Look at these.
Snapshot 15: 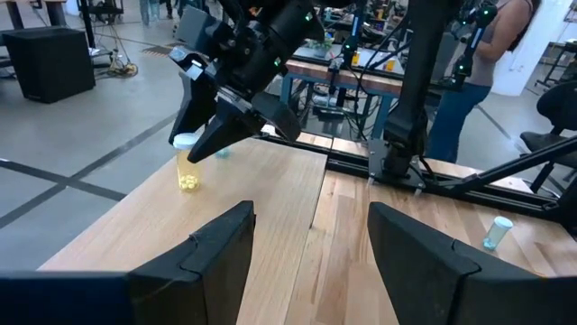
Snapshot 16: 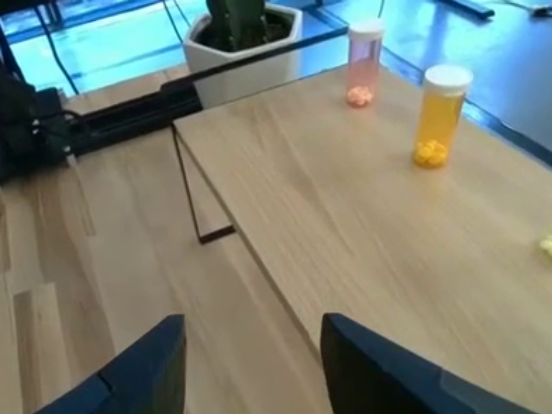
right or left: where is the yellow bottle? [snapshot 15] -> Left
